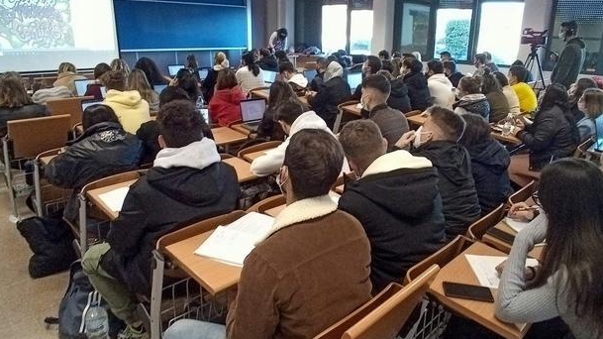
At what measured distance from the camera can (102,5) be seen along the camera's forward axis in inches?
359

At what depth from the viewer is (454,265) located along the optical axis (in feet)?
5.71

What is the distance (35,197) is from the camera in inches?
132

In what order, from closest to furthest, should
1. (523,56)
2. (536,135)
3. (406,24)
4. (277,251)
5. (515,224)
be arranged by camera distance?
(277,251), (515,224), (536,135), (523,56), (406,24)

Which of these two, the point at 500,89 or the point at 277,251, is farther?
the point at 500,89

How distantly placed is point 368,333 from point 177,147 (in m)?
1.21

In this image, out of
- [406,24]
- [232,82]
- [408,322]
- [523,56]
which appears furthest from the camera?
[406,24]

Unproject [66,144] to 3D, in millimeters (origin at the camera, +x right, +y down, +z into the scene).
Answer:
(-1914, -213, 3382)

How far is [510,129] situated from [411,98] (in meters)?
1.42

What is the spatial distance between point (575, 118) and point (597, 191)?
2983 millimetres

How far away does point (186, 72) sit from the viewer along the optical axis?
15.9 feet

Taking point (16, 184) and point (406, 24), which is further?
point (406, 24)

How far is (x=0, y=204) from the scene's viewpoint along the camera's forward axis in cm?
383

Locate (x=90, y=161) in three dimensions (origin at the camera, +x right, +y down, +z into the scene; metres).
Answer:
(-1.33, -0.06, 2.63)

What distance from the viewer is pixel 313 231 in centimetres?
124

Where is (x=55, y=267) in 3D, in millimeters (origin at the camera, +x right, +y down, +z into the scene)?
(-1631, 642, 2813)

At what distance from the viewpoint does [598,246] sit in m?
1.23

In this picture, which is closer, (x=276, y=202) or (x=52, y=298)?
(x=276, y=202)

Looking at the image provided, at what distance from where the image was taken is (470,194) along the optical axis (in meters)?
2.17

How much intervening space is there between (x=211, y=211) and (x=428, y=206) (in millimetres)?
979

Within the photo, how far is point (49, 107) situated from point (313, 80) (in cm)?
342

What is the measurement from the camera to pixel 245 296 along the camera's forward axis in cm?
120

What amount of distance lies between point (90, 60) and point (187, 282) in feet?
28.9
